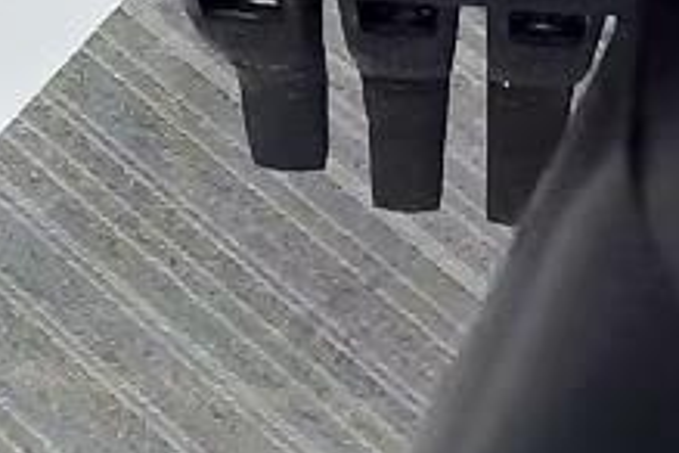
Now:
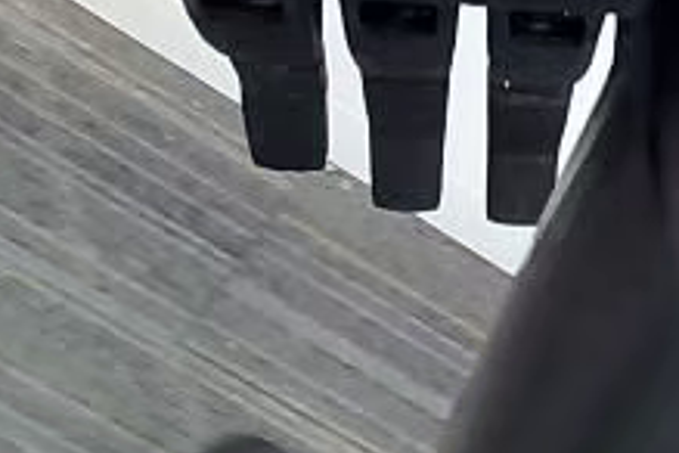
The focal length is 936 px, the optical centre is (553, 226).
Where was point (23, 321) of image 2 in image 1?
hidden
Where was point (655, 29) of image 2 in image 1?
on the gripper
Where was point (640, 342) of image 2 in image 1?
on the gripper
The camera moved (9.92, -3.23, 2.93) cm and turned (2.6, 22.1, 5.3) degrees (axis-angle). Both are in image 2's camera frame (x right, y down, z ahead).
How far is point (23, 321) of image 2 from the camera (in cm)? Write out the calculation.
Match in image 1: hidden, so can't triangulate
Depth ≈ 57.3 cm
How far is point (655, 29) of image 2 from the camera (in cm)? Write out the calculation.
Match in image 1: it moves with the camera, so can't triangulate
Depth ≈ 6.1 cm
